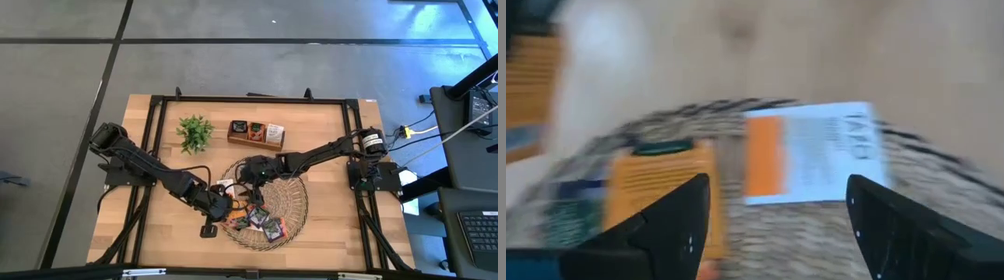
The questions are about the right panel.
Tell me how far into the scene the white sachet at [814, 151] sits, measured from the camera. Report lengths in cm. Looks like 18.8 centimetres.
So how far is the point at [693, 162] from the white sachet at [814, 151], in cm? Just about 7.5 centimetres.
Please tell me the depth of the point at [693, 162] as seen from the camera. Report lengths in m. That's 0.189 metres.
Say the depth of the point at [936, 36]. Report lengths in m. The camera is 0.231 metres from the point at [936, 36].
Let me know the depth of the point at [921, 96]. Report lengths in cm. 20.6 centimetres or so.
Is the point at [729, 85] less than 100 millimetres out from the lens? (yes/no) no
